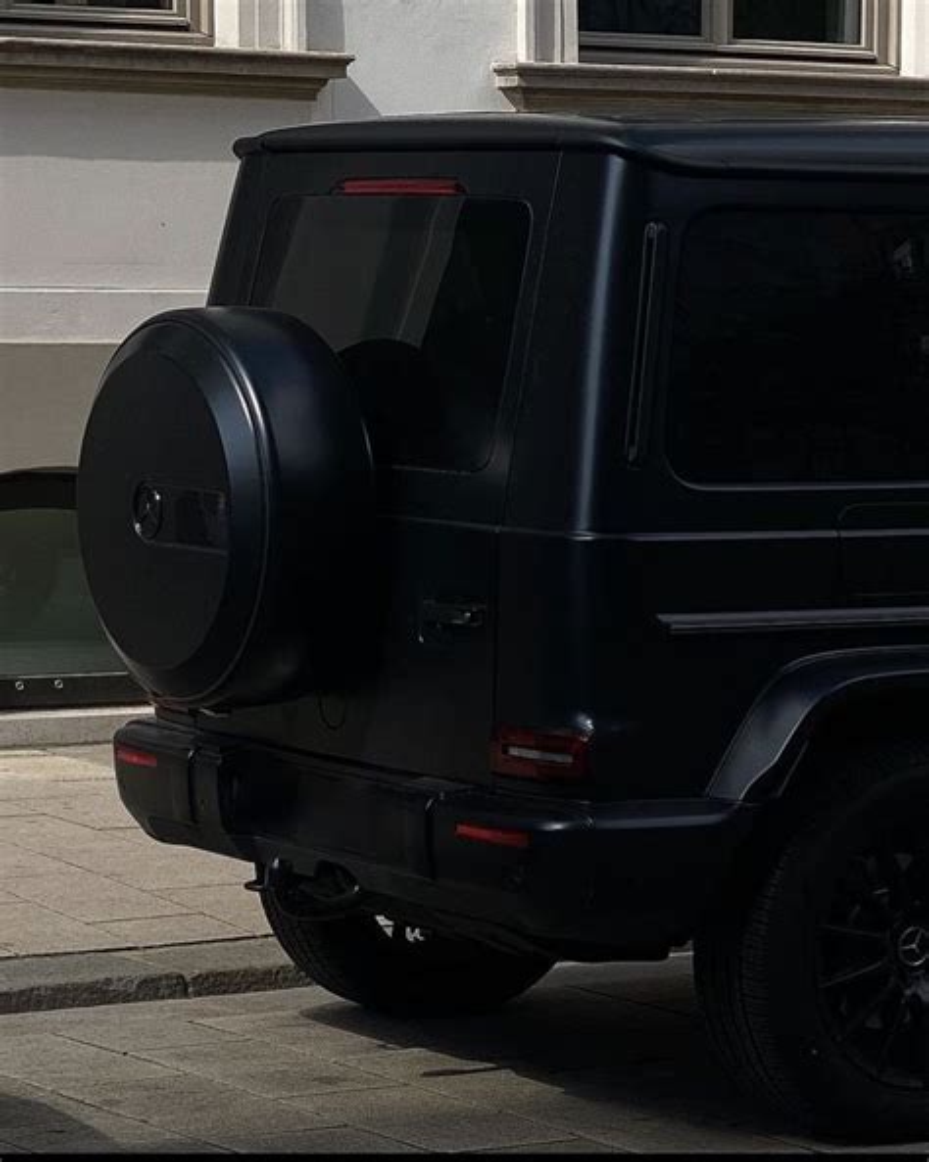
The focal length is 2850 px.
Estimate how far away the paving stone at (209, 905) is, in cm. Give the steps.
Edge pixels: (162, 892), (267, 932)
Real span ≈ 33.7 cm
Span in the image = √((267 - 162)² + (932 - 892)²) = 112 px
Depth = focal length × real span / span in the image = 2850 × 33.7 / 112 = 857.5 cm
